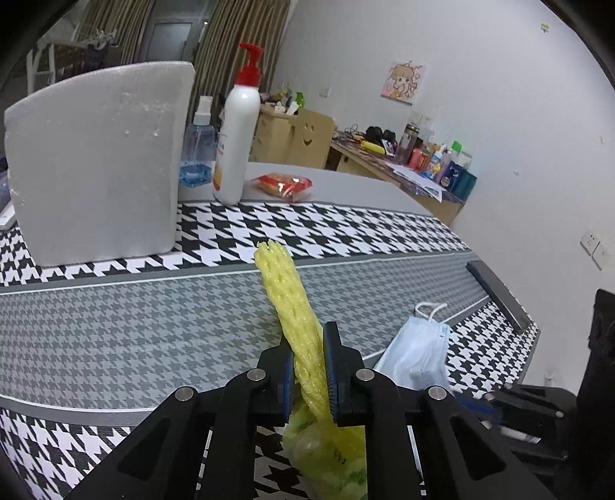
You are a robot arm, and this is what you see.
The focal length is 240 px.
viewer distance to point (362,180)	53 cm
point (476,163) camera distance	88 cm
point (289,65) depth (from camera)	226 cm
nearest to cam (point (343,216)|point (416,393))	point (416,393)
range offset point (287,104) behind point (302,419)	216 cm
